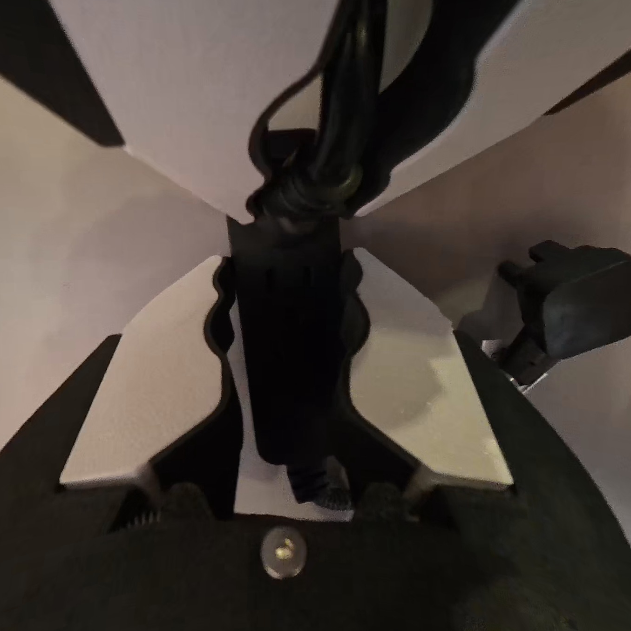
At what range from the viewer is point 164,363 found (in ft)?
0.265

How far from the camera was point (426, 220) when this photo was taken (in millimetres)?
159

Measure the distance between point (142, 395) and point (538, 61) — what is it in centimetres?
8.4

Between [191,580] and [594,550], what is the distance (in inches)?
2.18

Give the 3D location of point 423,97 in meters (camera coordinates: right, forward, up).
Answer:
(0.018, 0.064, 0.038)

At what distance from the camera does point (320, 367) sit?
0.137m

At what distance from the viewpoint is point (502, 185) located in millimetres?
162

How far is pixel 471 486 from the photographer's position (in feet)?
0.212

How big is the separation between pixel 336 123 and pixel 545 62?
1.11 inches

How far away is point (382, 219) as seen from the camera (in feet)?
0.510

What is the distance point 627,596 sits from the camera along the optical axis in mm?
54

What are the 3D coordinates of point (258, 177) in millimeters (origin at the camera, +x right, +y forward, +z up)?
(-11, 68, 26)

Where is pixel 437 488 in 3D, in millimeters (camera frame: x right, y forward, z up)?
(19, 64, -27)

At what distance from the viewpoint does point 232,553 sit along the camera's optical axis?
5.0 centimetres

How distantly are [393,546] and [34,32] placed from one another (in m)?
0.070

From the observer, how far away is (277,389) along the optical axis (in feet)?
0.446
